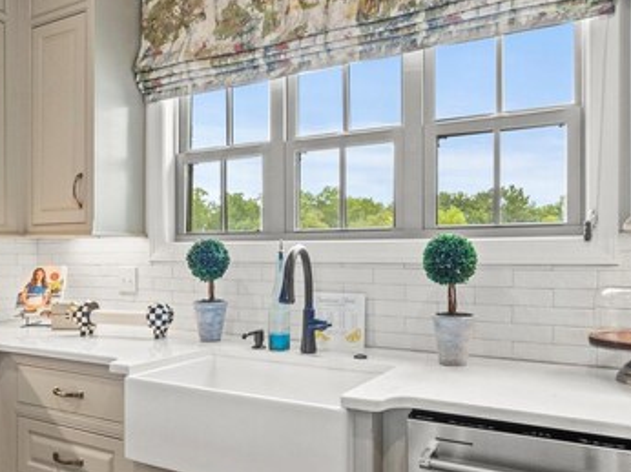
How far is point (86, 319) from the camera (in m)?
2.515
